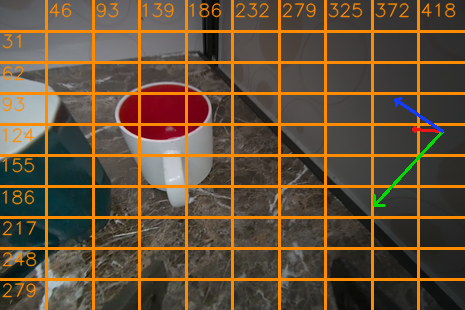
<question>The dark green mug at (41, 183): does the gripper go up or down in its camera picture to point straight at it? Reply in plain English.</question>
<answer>Up from the camera's view.</answer>
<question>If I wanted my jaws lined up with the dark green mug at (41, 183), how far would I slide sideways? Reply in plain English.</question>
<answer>From here, 114 mm left.</answer>
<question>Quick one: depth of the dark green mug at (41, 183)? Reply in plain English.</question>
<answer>The depth is 102 mm.</answer>
